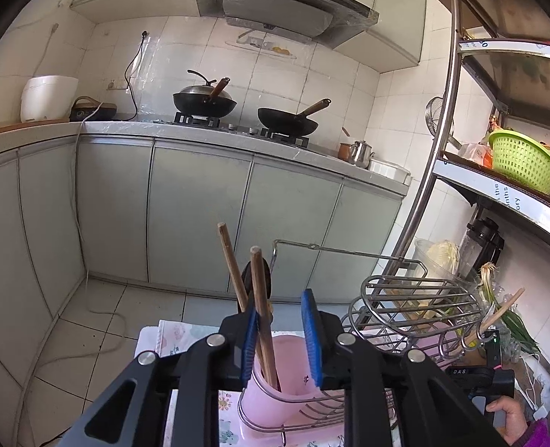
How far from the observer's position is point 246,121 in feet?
4.26

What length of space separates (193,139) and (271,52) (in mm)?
892

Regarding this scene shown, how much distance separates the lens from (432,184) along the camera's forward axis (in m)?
0.49

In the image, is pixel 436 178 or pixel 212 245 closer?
pixel 436 178

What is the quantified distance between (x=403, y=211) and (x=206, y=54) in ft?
4.73

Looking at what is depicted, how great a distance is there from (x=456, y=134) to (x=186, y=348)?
1193 millimetres

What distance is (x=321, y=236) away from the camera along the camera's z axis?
104.1cm

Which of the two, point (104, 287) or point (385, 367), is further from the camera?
point (104, 287)

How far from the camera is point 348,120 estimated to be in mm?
1398

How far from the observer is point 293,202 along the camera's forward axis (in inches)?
37.40

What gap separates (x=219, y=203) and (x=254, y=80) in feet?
2.82

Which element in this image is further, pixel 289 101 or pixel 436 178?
pixel 289 101

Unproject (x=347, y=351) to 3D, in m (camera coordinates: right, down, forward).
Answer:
(0.026, 0.046, 0.071)

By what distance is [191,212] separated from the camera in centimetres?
88.1

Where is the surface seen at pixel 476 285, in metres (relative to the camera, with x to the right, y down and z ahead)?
(0.529, 0.151, 0.412)

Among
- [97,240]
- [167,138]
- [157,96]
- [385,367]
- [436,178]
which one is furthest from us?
[157,96]

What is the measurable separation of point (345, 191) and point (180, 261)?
79.4 cm

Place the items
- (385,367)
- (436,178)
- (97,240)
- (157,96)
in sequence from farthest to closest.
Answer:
(157,96) > (97,240) > (436,178) > (385,367)

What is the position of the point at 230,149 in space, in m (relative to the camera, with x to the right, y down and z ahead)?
(-0.167, -0.278, 0.818)

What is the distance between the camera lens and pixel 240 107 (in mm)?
1259

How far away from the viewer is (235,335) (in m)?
0.08

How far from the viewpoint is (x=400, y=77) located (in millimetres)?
1093

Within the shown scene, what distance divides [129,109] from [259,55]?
86.3 cm
